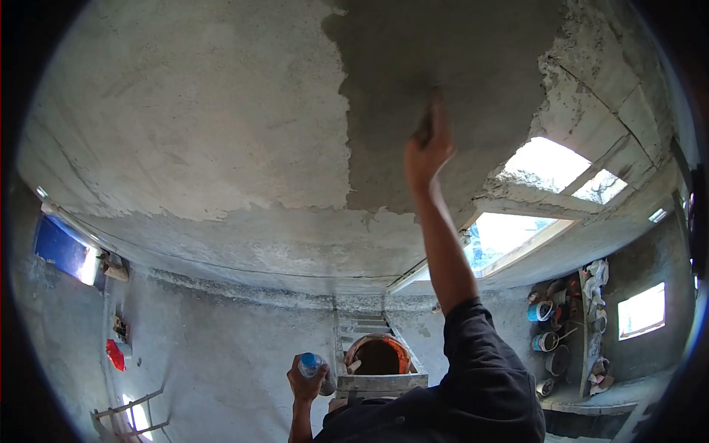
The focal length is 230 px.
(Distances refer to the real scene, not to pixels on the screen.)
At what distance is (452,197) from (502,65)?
45.1 centimetres

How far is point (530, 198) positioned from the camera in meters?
0.65

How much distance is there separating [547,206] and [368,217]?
0.74 m

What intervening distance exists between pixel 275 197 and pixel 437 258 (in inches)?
20.53

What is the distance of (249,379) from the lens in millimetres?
1827

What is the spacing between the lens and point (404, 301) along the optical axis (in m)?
2.52

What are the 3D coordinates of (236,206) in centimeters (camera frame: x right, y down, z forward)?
(-42.9, -5.3, 71.8)

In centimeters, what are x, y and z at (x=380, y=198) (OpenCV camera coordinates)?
(6.6, -6.7, 68.5)

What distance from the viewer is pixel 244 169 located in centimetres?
54.1

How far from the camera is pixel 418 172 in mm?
335

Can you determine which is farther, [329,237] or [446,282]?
[329,237]

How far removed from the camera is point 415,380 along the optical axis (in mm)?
680

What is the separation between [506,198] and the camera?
26.30 inches

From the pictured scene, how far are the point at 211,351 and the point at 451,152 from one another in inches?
112.32

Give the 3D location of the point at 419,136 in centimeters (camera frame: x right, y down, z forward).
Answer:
(8.8, -12.2, 30.5)

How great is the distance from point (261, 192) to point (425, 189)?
0.51m

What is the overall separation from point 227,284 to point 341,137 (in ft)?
8.16

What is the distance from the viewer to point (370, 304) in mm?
2442

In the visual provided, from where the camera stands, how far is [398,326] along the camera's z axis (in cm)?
230.8
